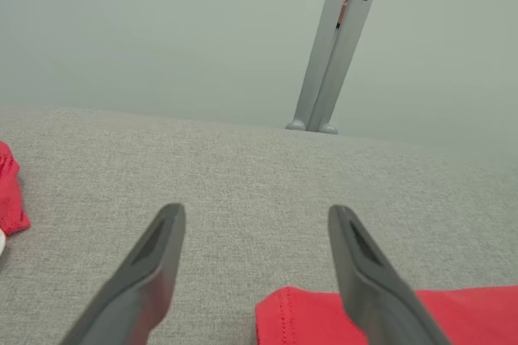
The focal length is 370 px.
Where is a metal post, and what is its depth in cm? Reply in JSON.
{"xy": [338, 35], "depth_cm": 62.4}
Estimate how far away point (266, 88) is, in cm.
67.0
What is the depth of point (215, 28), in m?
0.596
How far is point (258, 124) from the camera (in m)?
0.712
